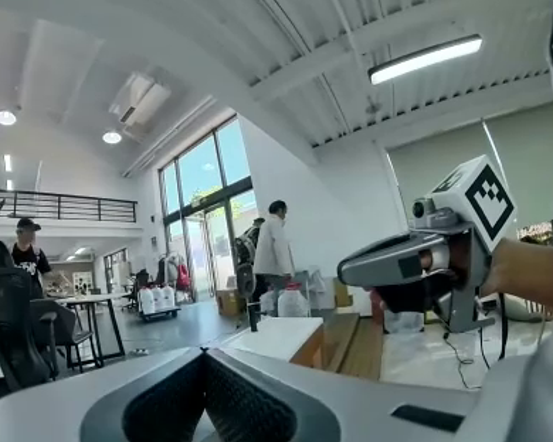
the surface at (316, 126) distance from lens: 306 cm
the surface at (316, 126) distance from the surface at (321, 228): 155 cm
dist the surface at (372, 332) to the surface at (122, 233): 650 cm
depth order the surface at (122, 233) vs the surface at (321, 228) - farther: The surface at (122, 233)
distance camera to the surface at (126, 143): 541 cm
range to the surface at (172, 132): 483 cm
